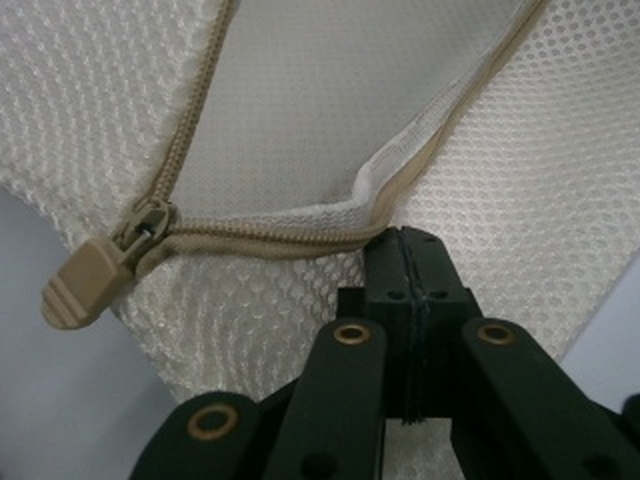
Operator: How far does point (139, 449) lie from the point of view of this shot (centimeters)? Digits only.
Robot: 9.8
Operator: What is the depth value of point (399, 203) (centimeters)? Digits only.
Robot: 10.3
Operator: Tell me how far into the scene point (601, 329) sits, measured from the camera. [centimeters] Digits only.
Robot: 9.7
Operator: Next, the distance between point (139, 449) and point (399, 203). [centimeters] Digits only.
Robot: 8.0
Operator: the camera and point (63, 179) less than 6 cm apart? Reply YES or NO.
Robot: NO.
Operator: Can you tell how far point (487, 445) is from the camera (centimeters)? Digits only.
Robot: 6.1
